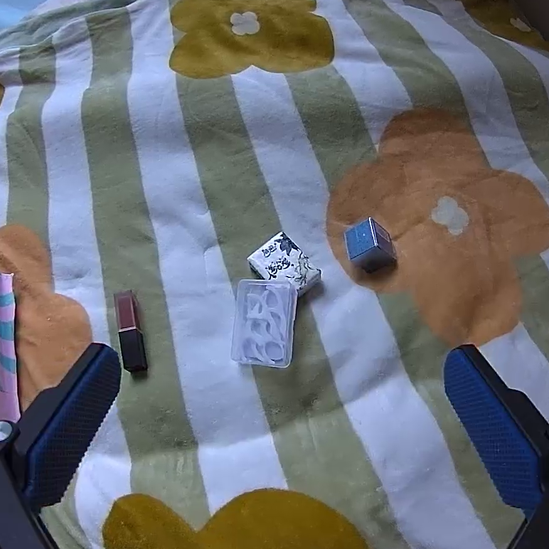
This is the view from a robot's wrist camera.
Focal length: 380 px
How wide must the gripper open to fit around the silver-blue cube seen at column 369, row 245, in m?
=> About 0.049 meters.
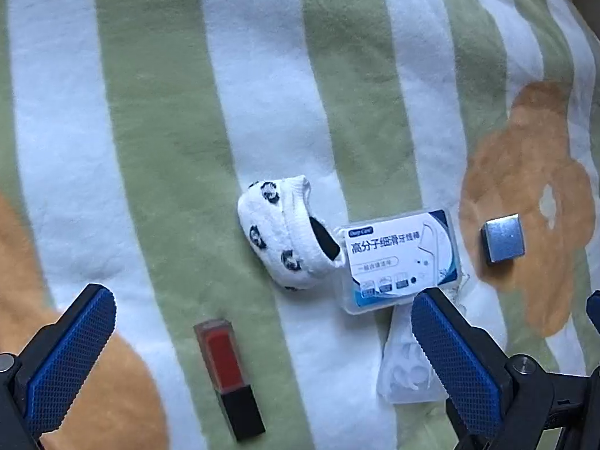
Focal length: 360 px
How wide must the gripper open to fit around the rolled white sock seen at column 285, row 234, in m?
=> About 0.044 meters.
